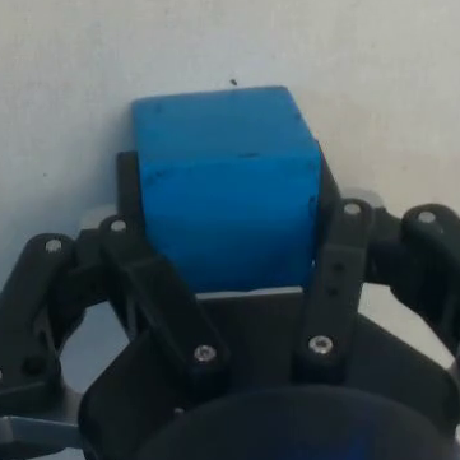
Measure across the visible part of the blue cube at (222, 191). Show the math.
True span ~ 4.5 cm
Edge pixels: (142, 200), (319, 182)
Span in pixels = sqrt((319 - 142)**2 + (200 - 182)**2) = 178 px
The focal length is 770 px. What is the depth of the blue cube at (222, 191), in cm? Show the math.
Distance = focal length * true span / span in pixels = 770 * 4.5 / 178 = 19.5 cm
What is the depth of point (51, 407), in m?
0.155
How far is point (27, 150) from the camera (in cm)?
26.0
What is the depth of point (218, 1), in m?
0.234
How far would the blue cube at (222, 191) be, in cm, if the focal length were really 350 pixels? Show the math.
Distance = focal length * true span / span in pixels = 350 * 4.5 / 178 = 8.8 cm
